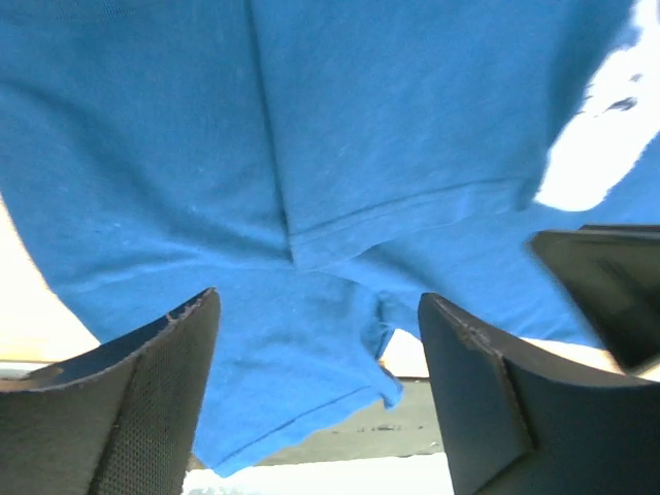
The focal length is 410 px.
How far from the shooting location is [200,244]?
202 millimetres

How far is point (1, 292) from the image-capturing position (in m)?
0.187

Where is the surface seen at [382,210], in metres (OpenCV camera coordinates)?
(0.029, -0.022, 0.231)

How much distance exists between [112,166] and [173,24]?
0.063m

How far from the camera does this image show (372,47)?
180mm

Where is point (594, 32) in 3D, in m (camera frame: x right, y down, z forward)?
(0.140, -0.115, 0.212)

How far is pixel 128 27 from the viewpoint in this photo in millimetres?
148

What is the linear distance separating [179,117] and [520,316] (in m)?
0.300

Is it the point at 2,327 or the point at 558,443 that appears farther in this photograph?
the point at 2,327

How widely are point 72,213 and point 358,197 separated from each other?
0.136 metres

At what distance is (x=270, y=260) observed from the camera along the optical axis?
0.727ft

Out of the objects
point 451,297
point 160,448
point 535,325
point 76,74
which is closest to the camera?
point 160,448

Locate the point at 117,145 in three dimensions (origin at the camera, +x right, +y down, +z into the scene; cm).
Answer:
(-9.0, -4.4, 16.8)

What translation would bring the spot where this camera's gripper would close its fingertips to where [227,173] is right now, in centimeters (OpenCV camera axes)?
(-4.6, -5.4, 4.2)

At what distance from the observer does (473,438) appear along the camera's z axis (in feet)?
0.319

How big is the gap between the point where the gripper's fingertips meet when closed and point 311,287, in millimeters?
97

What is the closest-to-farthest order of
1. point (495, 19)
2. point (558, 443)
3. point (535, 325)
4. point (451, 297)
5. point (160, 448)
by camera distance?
point (558, 443) → point (160, 448) → point (495, 19) → point (451, 297) → point (535, 325)

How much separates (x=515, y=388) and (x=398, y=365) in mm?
256

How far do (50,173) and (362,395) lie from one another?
25.7cm

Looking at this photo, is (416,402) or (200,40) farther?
(416,402)

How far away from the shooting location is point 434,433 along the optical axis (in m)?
0.396

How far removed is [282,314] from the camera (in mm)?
251

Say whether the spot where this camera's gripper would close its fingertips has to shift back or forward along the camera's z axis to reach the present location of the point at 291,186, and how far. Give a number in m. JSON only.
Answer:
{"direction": "forward", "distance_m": 0.055}

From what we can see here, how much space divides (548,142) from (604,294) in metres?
0.105

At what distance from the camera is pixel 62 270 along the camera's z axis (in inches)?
7.36

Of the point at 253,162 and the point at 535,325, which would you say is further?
the point at 535,325

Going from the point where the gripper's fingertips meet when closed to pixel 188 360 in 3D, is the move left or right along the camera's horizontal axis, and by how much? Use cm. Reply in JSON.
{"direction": "left", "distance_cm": 3.7}
